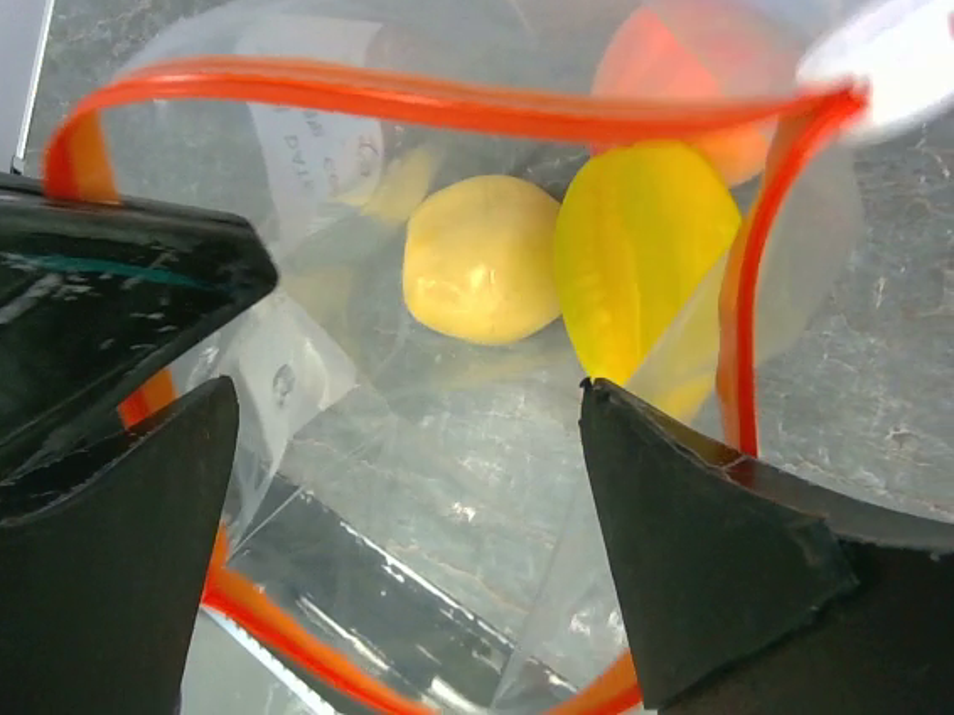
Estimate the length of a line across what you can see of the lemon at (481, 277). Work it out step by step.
True size: about 7.3 cm
Edges: (481, 176), (481, 343)
Size in the image = 343 - 176 = 167 px
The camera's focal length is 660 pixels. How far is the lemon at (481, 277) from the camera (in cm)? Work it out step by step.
Distance = focal length * true size / size in the image = 660 * 7.3 / 167 = 28.9 cm
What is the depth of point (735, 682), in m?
0.079
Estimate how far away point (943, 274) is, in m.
0.254
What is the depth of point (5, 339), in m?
0.104
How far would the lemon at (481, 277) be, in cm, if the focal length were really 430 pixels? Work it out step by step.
Distance = focal length * true size / size in the image = 430 * 7.3 / 167 = 18.8 cm
